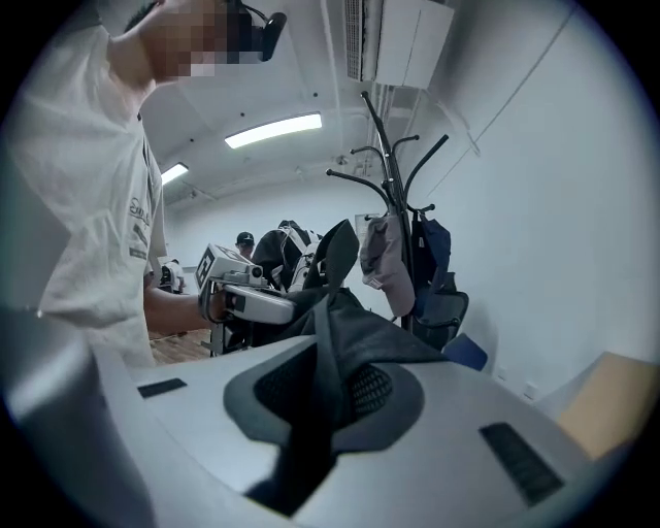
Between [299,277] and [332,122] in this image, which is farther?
[332,122]

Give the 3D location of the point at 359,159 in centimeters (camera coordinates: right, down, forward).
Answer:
(49.4, -174.8, 237.9)

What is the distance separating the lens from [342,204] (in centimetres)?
278.4

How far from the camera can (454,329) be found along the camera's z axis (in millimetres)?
912

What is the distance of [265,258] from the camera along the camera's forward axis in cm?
76.0

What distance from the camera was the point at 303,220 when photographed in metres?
2.83

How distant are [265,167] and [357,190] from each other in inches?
70.82

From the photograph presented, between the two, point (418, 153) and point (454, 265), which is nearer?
point (454, 265)

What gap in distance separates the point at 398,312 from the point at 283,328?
0.33 metres

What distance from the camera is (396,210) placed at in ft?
1.35

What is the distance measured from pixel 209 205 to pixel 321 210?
2.70 meters

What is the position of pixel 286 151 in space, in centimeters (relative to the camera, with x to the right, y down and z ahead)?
(-75.5, -186.7, 227.4)

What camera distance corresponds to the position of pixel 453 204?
4.265 ft

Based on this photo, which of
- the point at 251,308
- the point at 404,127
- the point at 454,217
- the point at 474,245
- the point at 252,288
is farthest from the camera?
the point at 404,127

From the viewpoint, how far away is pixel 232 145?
154.7 cm

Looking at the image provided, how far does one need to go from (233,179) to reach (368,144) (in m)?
2.67

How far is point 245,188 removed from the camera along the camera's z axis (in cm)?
293.5
